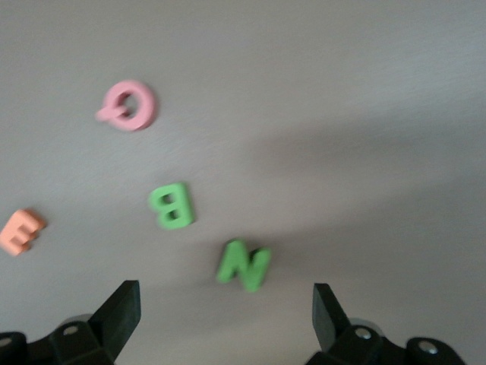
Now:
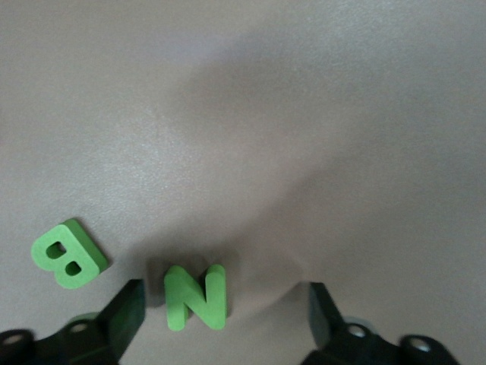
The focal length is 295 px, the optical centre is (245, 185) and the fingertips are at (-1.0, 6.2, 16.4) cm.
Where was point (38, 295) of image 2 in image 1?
[138, 228]
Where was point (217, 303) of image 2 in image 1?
[257, 273]
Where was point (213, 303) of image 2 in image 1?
[254, 273]
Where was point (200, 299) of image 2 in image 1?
[245, 267]
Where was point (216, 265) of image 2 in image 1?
[267, 248]
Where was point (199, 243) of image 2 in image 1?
[259, 231]
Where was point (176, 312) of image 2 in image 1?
[226, 270]
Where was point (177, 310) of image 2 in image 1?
[226, 269]
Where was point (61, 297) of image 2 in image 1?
[152, 232]
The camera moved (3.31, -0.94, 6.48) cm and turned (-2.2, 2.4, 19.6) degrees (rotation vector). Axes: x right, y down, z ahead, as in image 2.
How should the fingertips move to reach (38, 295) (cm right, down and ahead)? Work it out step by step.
Match in image 1: (138, 228)
Lens distortion: small
Without the rotation = (138, 228) rotated by (2.2, -2.4, -19.6) degrees = (144, 253)
Disparity in x = 144 - 38 = 106 px
Pixels from centre = 144 - 245 = -101 px
Depth = (focal length * move right - pixels from centre * move ahead) / disparity = (295 * 3.31 - (-101) * 6.48) / 106 = (976.45 - (-654.48)) / 106 = 1630.93 / 106 = 15.4 cm
Right of the camera = (x - centre x) * depth / focal length = (38 - 245) * 15.4 / 295 = -10.8 cm
Down from the camera = (y - centre y) * depth / focal length = (295 - 185) * 15.4 / 295 = 5.7 cm
Offset = (right, down, depth) - fingertips = (-10.8, 5.7, 15.4) - (-1.0, 6.2, 16.4) = (-9.8, -0.5, -1.0) cm
Would closing now pinch that exact spot? no
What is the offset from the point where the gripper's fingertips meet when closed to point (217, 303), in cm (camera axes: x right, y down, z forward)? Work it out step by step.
Match in image 1: (257, 273)
Lens distortion: small
Without the rotation = (257, 273) rotated by (2.2, -2.4, -19.6) degrees = (271, 254)
Disparity in x = 271 - 217 = 54 px
Pixels from centre = 271 - 245 = 26 px
Depth = (focal length * move right - pixels from centre * move ahead) / disparity = (295 * 3.31 - 26 * 6.48) / 54 = (976.45 - 168.48) / 54 = 807.97 / 54 = 15.0 cm
Right of the camera = (x - centre x) * depth / focal length = (217 - 245) * 15.0 / 295 = -1.4 cm
Down from the camera = (y - centre y) * depth / focal length = (303 - 185) * 15.0 / 295 = 6.0 cm
Offset = (right, down, depth) - fingertips = (-1.4, 6.0, 15.0) - (-1.0, 6.2, 16.4) = (-0.4, -0.2, -1.4) cm
Would closing now pinch that exact spot? yes
